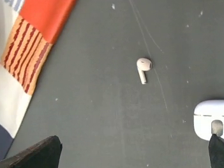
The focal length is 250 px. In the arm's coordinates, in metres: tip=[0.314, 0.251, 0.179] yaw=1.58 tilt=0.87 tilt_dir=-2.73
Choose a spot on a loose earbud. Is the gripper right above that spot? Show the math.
Loose earbud: pixel (143, 69)
Spot straight below the gripper: (194, 112)
Error right in the picture ≈ -0.061 m
Error up in the picture ≈ 0.051 m
Picture right, in the arm's axes = (cos(yaw), sin(yaw)) = (cos(1.58), sin(1.58)) = (-0.009, 1.000)
Picture up, in the arm's axes = (-sin(yaw), cos(yaw)) = (-1.000, -0.009)
Move = error right × picture right + error up × picture up = -0.061 × (-0.009, 1.000) + 0.051 × (-1.000, -0.009) = (-0.050, -0.061) m
New position = tip + move = (0.314, 0.251) + (-0.050, -0.061) = (0.264, 0.190) m
Length of the move = √((-0.050)² + (-0.061)²) = 0.079 m
Lined up (within 0.02 m)? 0.079 ≥ 0.02, so no
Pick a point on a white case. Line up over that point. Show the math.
White case: pixel (219, 117)
Spot straight below the gripper: (194, 112)
Error right in the picture ≈ 0.031 m
Error up in the picture ≈ 0.000 m
Picture right, in the arm's axes = (cos(yaw), sin(yaw)) = (cos(1.58), sin(1.58)) = (-0.009, 1.000)
Picture up, in the arm's axes = (-sin(yaw), cos(yaw)) = (-1.000, -0.009)
Move = error right × picture right + error up × picture up = 0.031 × (-0.009, 1.000) + 0.000 × (-1.000, -0.009) = (0.000, 0.031) m
New position = tip + move = (0.314, 0.251) + (0.000, 0.031) = (0.314, 0.282) m
Length of the move = √(0.000² + 0.031²) = 0.031 m
Lined up before moving (within 0.02 m)? 0.031 ≥ 0.02, so no
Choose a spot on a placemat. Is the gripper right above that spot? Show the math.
Placemat: pixel (32, 21)
Spot straight below the gripper: (194, 112)
Error right in the picture ≈ -0.239 m
Error up in the picture ≈ 0.123 m
Picture right, in the arm's axes = (cos(yaw), sin(yaw)) = (cos(1.58), sin(1.58)) = (-0.009, 1.000)
Picture up, in the arm's axes = (-sin(yaw), cos(yaw)) = (-1.000, -0.009)
Move = error right × picture right + error up × picture up = -0.239 × (-0.009, 1.000) + 0.123 × (-1.000, -0.009) = (-0.121, -0.240) m
New position = tip + move = (0.314, 0.251) + (-0.121, -0.240) = (0.193, 0.011) m
Length of the move = √((-0.121)² + (-0.240)²) = 0.269 m
Lined up (within 0.02 m)? 0.269 ≥ 0.02, so no
